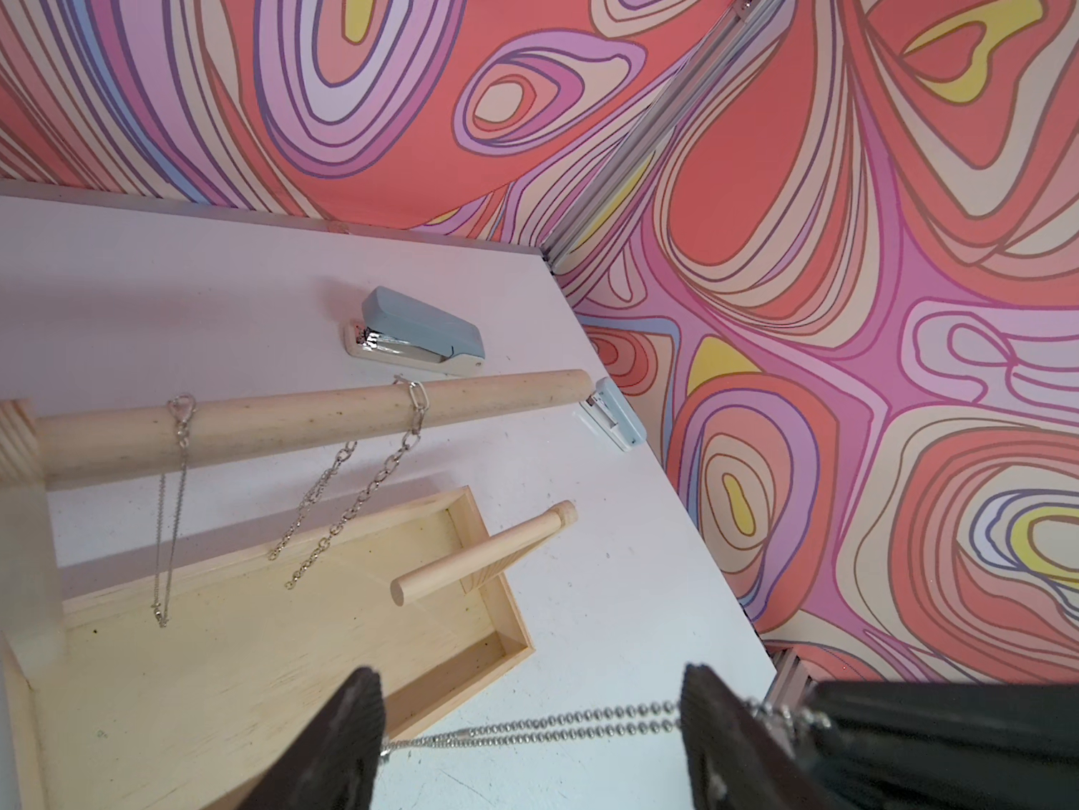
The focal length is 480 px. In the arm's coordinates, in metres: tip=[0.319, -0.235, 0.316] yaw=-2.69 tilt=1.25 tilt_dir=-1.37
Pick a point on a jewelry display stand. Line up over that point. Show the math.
Jewelry display stand: at (157, 717)
Spot straight below the gripper: (220, 800)
Gap right in the picture: about -0.046 m
Gap up in the picture: about 0.035 m
Picture right, in the arm's axes = (cos(yaw), sin(yaw)) = (cos(-2.69), sin(-2.69)) = (-0.900, -0.436)
Picture up, in the arm's axes = (-sin(yaw), cos(yaw)) = (0.436, -0.900)
Move = gap right * picture right + gap up * picture up = -0.046 * (-0.900, -0.436) + 0.035 * (0.436, -0.900) = (0.057, -0.011) m
New position = tip + move = (0.319, -0.235) + (0.057, -0.011) = (0.376, -0.246) m
Distance to move = sqrt(0.057^2 + (-0.011)^2) = 0.058 m
Already lined up (within 0.02 m)? 0.058 >= 0.02, so no
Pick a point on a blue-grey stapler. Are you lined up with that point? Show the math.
Blue-grey stapler: at (409, 332)
Spot straight below the gripper: (220, 800)
Gap right in the picture: about 0.031 m
Gap up in the picture: about 0.355 m
Picture right, in the arm's axes = (cos(yaw), sin(yaw)) = (cos(-2.69), sin(-2.69)) = (-0.900, -0.436)
Picture up, in the arm's axes = (-sin(yaw), cos(yaw)) = (0.436, -0.900)
Move = gap right * picture right + gap up * picture up = 0.031 * (-0.900, -0.436) + 0.355 * (0.436, -0.900) = (0.127, -0.333) m
New position = tip + move = (0.319, -0.235) + (0.127, -0.333) = (0.446, -0.568) m
Distance to move = sqrt(0.127^2 + (-0.333)^2) = 0.356 m
Lined up (within 0.02 m)? 0.356 >= 0.02, so no
